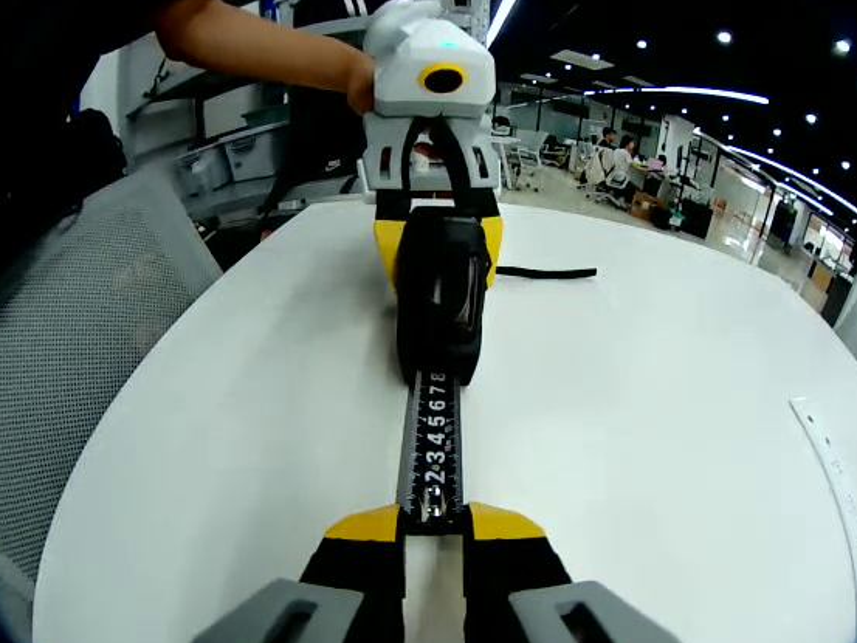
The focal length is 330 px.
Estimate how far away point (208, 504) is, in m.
0.114
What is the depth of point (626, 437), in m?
0.156
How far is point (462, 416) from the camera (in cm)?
16.7
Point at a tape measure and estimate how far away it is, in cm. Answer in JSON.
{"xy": [431, 499], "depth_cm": 12.0}
